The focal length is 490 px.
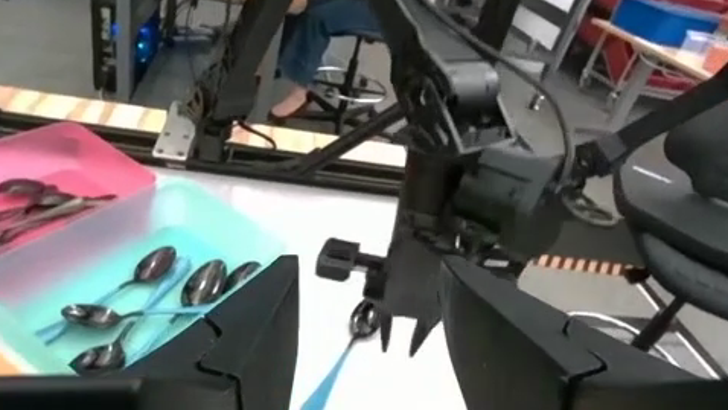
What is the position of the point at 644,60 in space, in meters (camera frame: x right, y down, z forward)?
(1.940, -1.008, 3.539)

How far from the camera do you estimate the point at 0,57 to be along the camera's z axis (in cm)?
246.1

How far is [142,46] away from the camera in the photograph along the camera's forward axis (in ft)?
7.67

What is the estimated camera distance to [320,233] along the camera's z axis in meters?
0.69

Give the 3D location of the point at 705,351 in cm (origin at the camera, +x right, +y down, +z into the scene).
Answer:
(132.3, 56.8, 203.0)

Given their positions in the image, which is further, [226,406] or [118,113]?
[118,113]

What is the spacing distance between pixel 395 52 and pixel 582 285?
209.9cm

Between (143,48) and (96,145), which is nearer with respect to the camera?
(96,145)

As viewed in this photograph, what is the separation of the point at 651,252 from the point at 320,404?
1082mm

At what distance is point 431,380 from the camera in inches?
21.06

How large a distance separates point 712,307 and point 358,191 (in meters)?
0.93

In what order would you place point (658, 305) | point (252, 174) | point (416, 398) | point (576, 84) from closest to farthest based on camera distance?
point (416, 398) → point (252, 174) → point (658, 305) → point (576, 84)

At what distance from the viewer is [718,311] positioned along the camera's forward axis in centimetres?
118.7

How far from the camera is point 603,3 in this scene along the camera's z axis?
4168mm

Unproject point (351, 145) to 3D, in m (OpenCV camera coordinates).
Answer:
(-0.022, -0.091, 0.756)

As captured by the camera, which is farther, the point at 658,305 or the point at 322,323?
the point at 658,305

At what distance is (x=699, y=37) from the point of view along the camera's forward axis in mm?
3167

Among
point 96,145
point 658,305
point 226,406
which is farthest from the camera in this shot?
point 658,305

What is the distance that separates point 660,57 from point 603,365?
375.6 cm

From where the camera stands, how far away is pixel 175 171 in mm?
710

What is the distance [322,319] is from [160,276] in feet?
0.61

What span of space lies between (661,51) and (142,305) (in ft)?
11.73

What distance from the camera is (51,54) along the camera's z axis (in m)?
2.64
